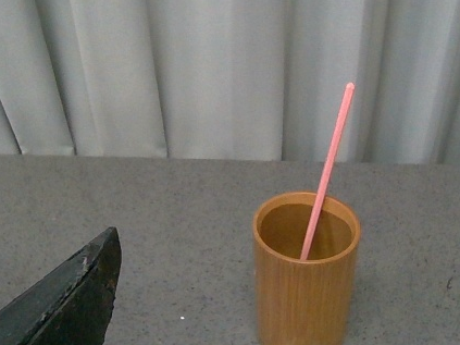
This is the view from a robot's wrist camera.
How far are you from the thin pink chopstick at pixel 349,87? Measure from the fingertips. Measure in cm.

26.5 cm

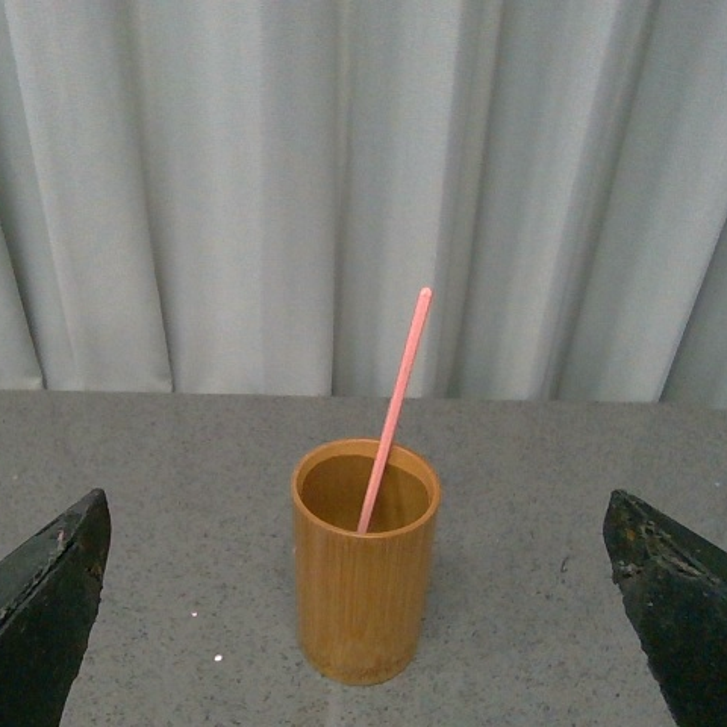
How far are you from the thin pink chopstick at pixel 421,311? Measure from the fingertips. Measure in cm.

26.5 cm

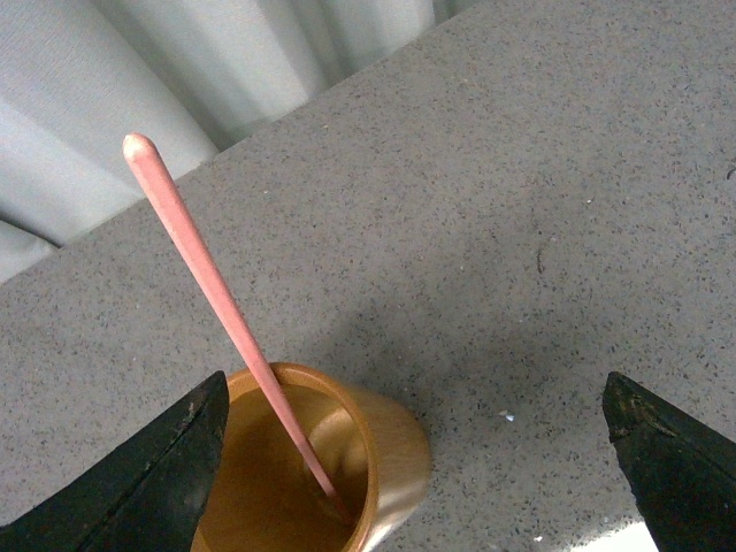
How far are you from the pinkish-red chopstick at pixel 144,160? Measure from the fingertips. Measure in cm.

8.3 cm

